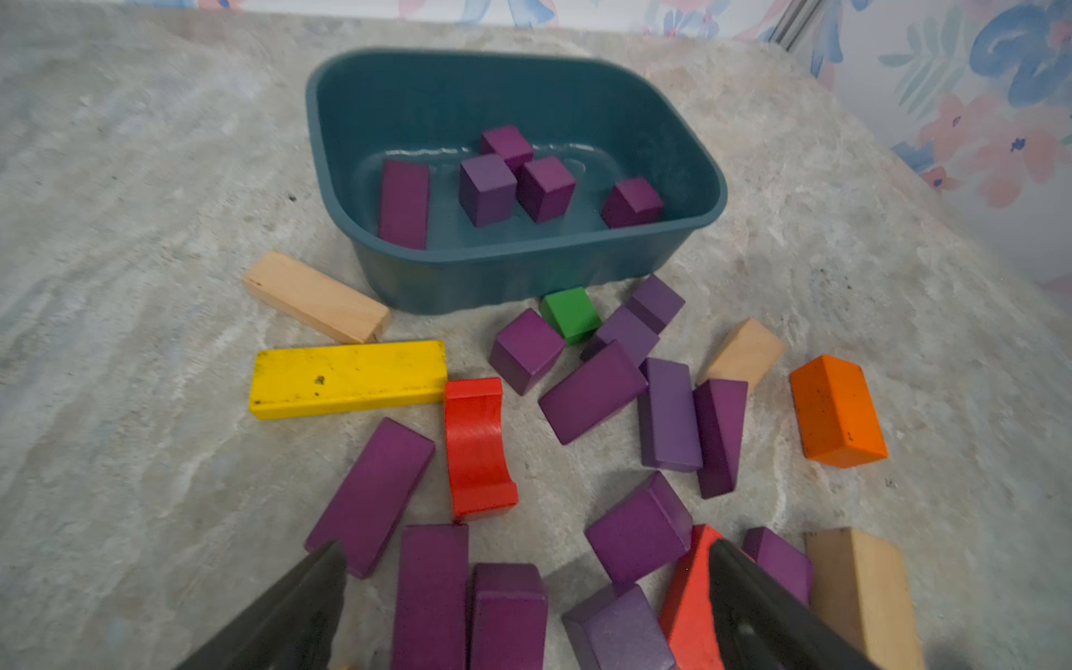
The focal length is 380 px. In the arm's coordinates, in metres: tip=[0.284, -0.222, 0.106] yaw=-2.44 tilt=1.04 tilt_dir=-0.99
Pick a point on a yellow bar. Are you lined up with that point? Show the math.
Yellow bar: at (349, 379)
Going straight down, the gripper lands at: (490, 568)
Offset right in the image ≈ -0.074 m
Offset up in the image ≈ 0.075 m
Image right, in the arm's axes = (cos(yaw), sin(yaw)) = (cos(-2.44), sin(-2.44)) = (-0.764, -0.645)
Image up, in the arm's axes = (-sin(yaw), cos(yaw)) = (0.645, -0.764)
Move = offset right * image right + offset up * image up = -0.074 * (-0.764, -0.645) + 0.075 * (0.645, -0.764) = (0.105, -0.010) m
Target = tip + move = (0.284, -0.222) + (0.105, -0.010) = (0.389, -0.232) m
Length of the move = sqrt(0.105^2 + (-0.010)^2) = 0.105 m
Lined up (within 0.02 m)? 0.105 >= 0.02, so no
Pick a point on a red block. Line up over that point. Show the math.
Red block: at (687, 603)
Going straight down, the gripper lands at: (490, 568)
Offset right in the image ≈ 0.090 m
Offset up in the image ≈ -0.012 m
Image right, in the arm's axes = (cos(yaw), sin(yaw)) = (cos(-2.44), sin(-2.44)) = (-0.764, -0.645)
Image up, in the arm's axes = (-sin(yaw), cos(yaw)) = (0.645, -0.764)
Move = offset right * image right + offset up * image up = 0.090 * (-0.764, -0.645) + (-0.012) * (0.645, -0.764) = (-0.076, -0.049) m
Target = tip + move = (0.284, -0.222) + (-0.076, -0.049) = (0.208, -0.271) m
Length of the move = sqrt((-0.076)^2 + (-0.049)^2) = 0.090 m
Already lined up (within 0.02 m)? 0.090 >= 0.02, so no
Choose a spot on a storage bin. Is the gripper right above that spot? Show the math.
Storage bin: at (521, 272)
Going straight down, the gripper lands at: (490, 568)
Offset right in the image ≈ 0.005 m
Offset up in the image ≈ 0.129 m
Image right, in the arm's axes = (cos(yaw), sin(yaw)) = (cos(-2.44), sin(-2.44)) = (-0.764, -0.645)
Image up, in the arm's axes = (-sin(yaw), cos(yaw)) = (0.645, -0.764)
Move = offset right * image right + offset up * image up = 0.005 * (-0.764, -0.645) + 0.129 * (0.645, -0.764) = (0.079, -0.102) m
Target = tip + move = (0.284, -0.222) + (0.079, -0.102) = (0.363, -0.324) m
Length of the move = sqrt(0.079^2 + (-0.102)^2) = 0.129 m
Lined up (within 0.02 m)? 0.129 >= 0.02, so no
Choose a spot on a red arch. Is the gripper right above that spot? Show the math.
Red arch: at (477, 446)
Going straight down, the gripper lands at: (490, 568)
Offset right in the image ≈ -0.010 m
Offset up in the image ≈ 0.049 m
Image right, in the arm's axes = (cos(yaw), sin(yaw)) = (cos(-2.44), sin(-2.44)) = (-0.764, -0.645)
Image up, in the arm's axes = (-sin(yaw), cos(yaw)) = (0.645, -0.764)
Move = offset right * image right + offset up * image up = -0.010 * (-0.764, -0.645) + 0.049 * (0.645, -0.764) = (0.039, -0.031) m
Target = tip + move = (0.284, -0.222) + (0.039, -0.031) = (0.323, -0.253) m
Length of the move = sqrt(0.039^2 + (-0.031)^2) = 0.050 m
Lined up (within 0.02 m)? 0.050 >= 0.02, so no
